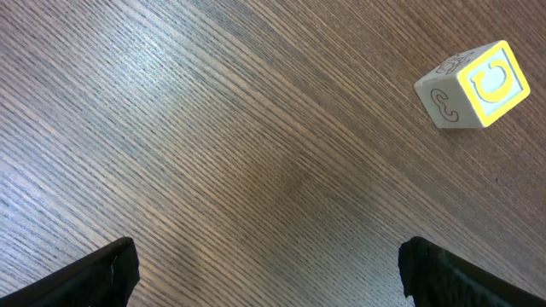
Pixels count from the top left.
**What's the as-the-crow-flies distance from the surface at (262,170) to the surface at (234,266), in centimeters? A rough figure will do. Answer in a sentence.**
In the real scene, the surface at (262,170) and the surface at (234,266) are separated by 5 centimeters, point to point.

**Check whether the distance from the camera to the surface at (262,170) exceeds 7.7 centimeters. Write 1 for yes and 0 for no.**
1

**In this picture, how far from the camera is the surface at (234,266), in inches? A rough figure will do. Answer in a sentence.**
The z-distance from the camera to the surface at (234,266) is 6 inches.

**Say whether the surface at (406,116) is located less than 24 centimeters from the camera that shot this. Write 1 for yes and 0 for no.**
1

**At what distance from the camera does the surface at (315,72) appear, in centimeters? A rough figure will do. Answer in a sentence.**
From the lens, the surface at (315,72) is about 15 centimeters away.

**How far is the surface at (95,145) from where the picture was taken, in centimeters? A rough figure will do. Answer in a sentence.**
The distance from the camera to the surface at (95,145) is 13 centimeters.

